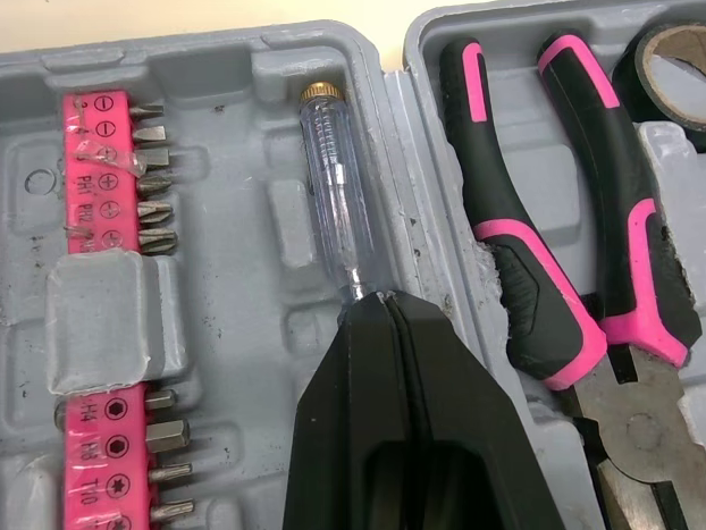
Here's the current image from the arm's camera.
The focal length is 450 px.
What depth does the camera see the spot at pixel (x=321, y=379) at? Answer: Its depth is about 0.071 m.
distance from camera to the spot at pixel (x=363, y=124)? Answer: I'd say 0.114 m.
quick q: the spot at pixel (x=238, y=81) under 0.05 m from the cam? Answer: No
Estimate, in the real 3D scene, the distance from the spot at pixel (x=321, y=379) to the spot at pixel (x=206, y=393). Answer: approx 0.049 m
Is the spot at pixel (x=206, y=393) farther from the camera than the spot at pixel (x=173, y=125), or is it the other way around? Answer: The spot at pixel (x=173, y=125) is farther.
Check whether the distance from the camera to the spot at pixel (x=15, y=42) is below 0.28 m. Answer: Yes
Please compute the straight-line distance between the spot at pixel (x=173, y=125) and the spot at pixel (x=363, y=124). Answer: About 0.057 m, straight-line.
